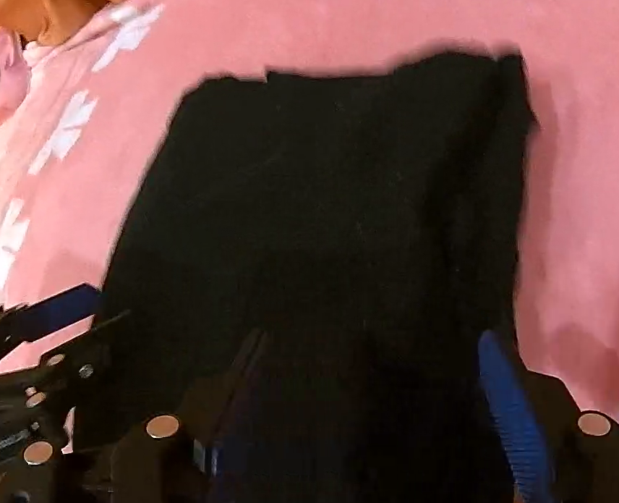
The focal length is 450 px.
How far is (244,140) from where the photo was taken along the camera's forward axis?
0.821 ft

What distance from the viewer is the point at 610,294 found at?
15.2 centimetres

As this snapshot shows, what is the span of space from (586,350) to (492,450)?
56 mm

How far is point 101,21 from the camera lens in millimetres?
525

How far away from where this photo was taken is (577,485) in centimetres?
6.0

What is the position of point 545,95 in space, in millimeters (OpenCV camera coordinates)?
(126, -85, 206)

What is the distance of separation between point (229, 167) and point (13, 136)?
1.711ft

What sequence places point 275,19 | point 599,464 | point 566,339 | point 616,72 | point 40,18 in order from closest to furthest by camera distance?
point 599,464 → point 566,339 → point 616,72 → point 275,19 → point 40,18

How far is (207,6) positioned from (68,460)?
1.520 ft

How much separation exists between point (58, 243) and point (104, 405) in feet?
0.658

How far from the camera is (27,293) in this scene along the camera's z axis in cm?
33.9

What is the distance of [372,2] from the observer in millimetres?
304

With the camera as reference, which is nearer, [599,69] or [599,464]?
[599,464]

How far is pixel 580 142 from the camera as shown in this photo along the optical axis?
7.33 inches

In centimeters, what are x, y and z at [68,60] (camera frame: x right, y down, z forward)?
(-36.8, -27.0, 54.8)

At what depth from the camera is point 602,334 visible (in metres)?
0.148

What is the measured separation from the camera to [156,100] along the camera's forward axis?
0.373m

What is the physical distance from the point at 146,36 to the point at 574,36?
0.454 metres

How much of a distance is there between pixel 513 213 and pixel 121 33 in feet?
1.813

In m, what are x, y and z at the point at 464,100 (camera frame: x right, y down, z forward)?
(0.068, -0.068, 0.183)

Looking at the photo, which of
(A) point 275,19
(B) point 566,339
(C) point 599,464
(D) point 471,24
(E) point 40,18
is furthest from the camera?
(E) point 40,18

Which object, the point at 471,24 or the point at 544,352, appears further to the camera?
the point at 471,24

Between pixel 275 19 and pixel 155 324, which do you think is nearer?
pixel 155 324
